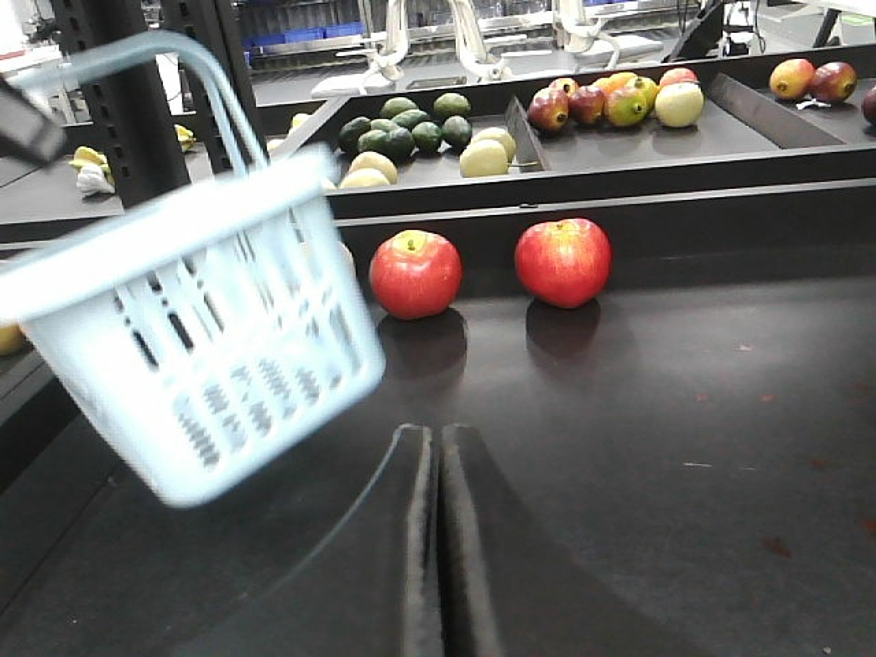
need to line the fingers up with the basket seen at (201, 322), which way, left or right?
Left.
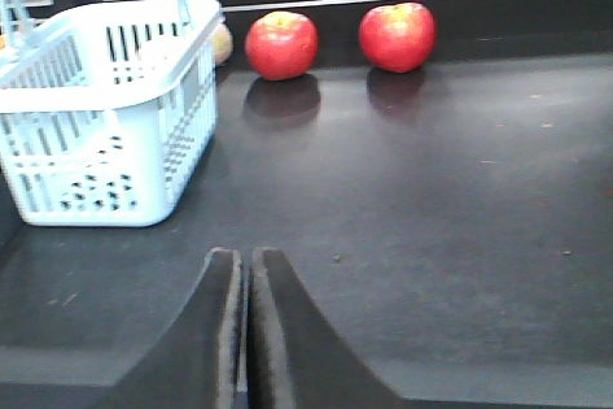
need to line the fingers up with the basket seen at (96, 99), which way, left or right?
Left.
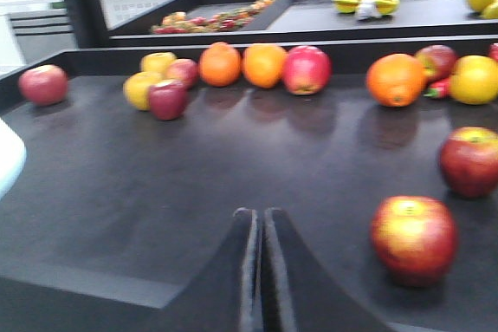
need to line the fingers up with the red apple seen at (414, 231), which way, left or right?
Right.
